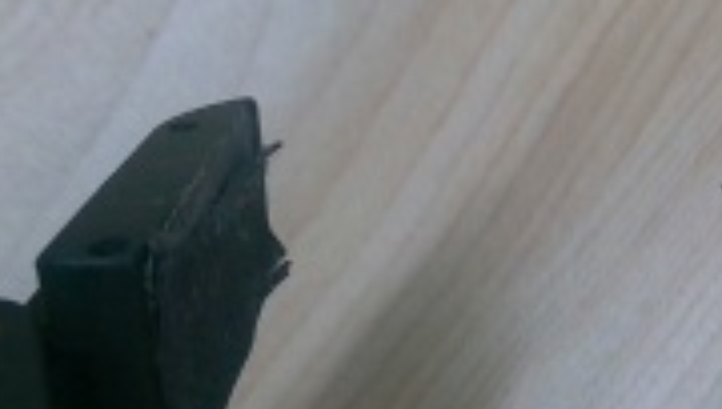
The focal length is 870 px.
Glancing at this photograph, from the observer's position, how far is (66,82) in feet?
0.50

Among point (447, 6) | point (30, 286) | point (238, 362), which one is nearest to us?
point (238, 362)

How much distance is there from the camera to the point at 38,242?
142mm

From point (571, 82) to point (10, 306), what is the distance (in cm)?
11.1

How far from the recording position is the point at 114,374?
77 millimetres

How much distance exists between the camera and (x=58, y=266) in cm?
7.5

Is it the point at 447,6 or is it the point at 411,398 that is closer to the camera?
the point at 411,398

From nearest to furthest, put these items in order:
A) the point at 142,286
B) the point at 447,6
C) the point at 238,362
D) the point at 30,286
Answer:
the point at 142,286 → the point at 238,362 → the point at 30,286 → the point at 447,6

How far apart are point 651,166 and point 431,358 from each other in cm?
5.5

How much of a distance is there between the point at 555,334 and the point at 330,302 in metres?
0.04

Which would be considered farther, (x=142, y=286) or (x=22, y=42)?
(x=22, y=42)

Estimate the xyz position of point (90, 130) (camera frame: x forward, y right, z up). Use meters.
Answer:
(0.149, -0.044, 0.012)

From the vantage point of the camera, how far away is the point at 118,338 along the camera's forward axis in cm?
7.6

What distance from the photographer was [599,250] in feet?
0.49

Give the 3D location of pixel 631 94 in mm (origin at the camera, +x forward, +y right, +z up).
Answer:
(162, 52, 21)

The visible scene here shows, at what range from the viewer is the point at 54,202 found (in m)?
0.14

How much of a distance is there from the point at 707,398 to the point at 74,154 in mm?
113

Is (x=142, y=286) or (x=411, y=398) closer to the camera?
(x=142, y=286)

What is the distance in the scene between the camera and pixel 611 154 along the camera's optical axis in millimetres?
157

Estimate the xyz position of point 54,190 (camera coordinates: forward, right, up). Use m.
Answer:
(0.145, -0.048, 0.002)

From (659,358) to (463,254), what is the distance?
0.126 ft

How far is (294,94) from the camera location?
154 mm

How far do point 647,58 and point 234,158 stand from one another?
0.322 feet
